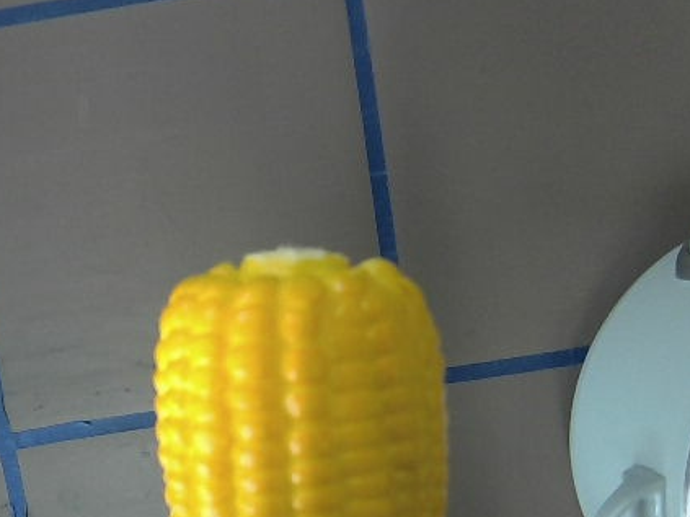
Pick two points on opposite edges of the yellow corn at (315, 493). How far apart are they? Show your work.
True size ≈ 4.8 cm
Opposite edges: (165, 493), (446, 493)
Apparent size = 446 - 165 = 281 px
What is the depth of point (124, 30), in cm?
42.0
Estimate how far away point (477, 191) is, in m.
0.429
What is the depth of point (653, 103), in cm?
42.2
